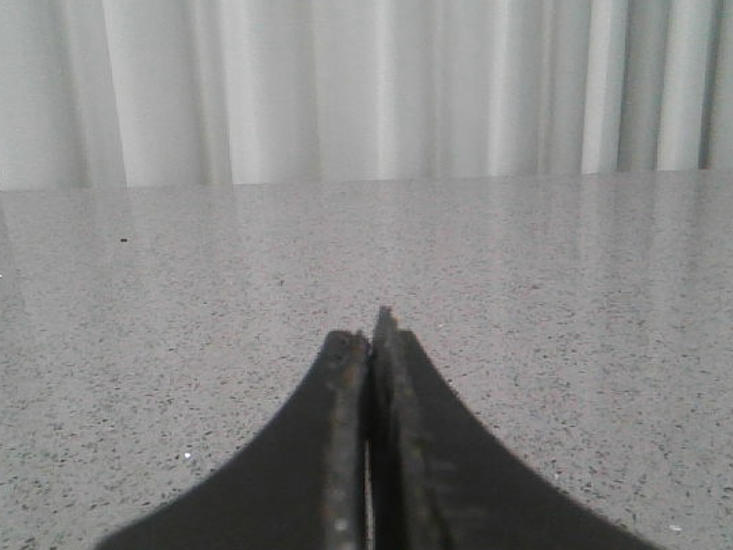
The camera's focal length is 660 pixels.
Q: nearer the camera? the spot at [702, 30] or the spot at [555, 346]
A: spot at [555, 346]
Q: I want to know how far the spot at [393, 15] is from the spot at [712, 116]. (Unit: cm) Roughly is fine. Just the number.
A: 39
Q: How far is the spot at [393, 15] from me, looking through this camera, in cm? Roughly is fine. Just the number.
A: 70
